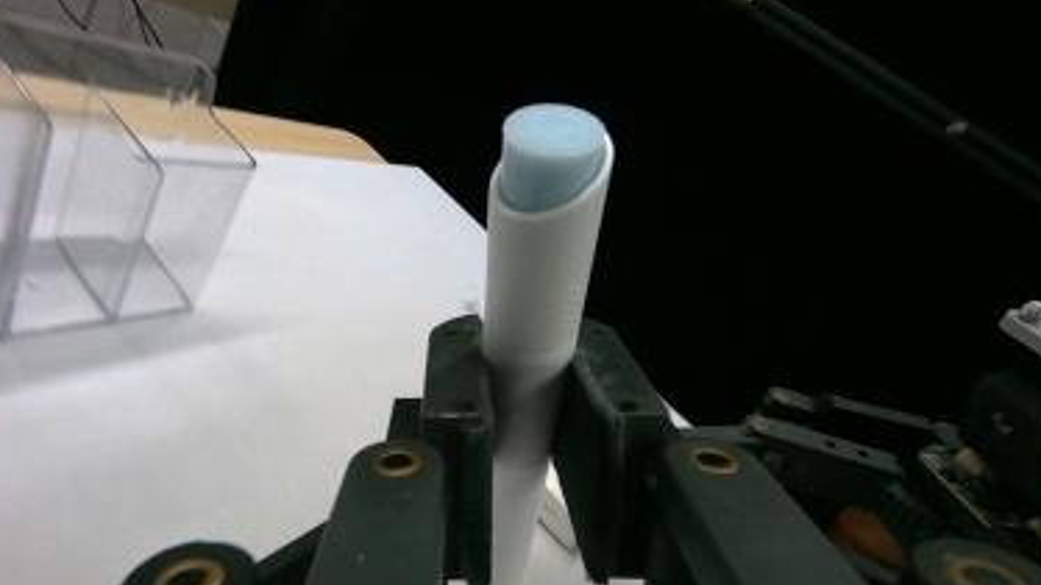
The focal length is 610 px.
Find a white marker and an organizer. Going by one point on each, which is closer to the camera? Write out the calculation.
White marker: at (552, 176), depth: about 6.9 cm
Organizer: at (104, 162), depth: about 20.6 cm
Comparison: 6.9 < 20.6
Answer: white marker
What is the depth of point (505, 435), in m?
0.100
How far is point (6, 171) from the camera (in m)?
0.185
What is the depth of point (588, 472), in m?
0.085
